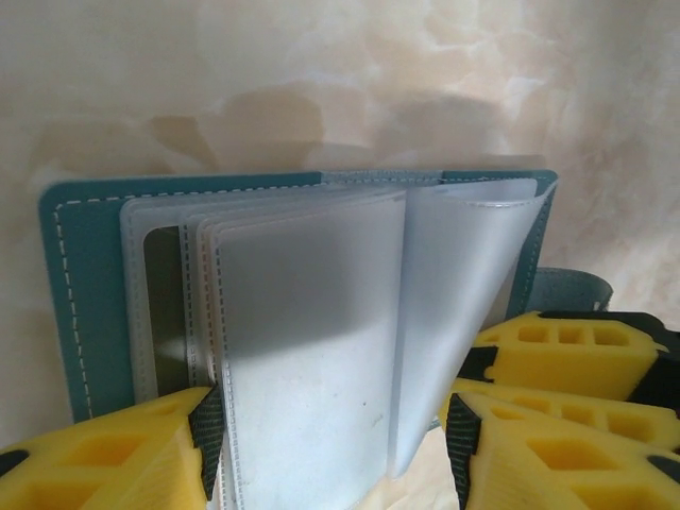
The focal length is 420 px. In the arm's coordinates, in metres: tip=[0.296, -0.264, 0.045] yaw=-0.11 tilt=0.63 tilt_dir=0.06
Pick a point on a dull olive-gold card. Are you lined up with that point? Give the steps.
Dull olive-gold card: at (165, 308)
Where the gripper would land if lowered straight down: (308, 384)
Error right in the picture ≈ -0.028 m
Error up in the picture ≈ 0.025 m
Picture right, in the arm's axes = (cos(yaw), sin(yaw)) = (cos(-0.11), sin(-0.11)) = (0.994, -0.110)
Picture up, in the arm's axes = (-sin(yaw), cos(yaw)) = (0.110, 0.994)
Move = error right × picture right + error up × picture up = -0.028 × (0.994, -0.110) + 0.025 × (0.110, 0.994) = (-0.025, 0.028) m
Goal = tip + move = (0.296, -0.264) + (-0.025, 0.028) = (0.271, -0.236) m
Length of the move = √((-0.025)² + 0.028²) = 0.038 m
Lined up (within 0.02 m)? 0.038 ≥ 0.02, so no
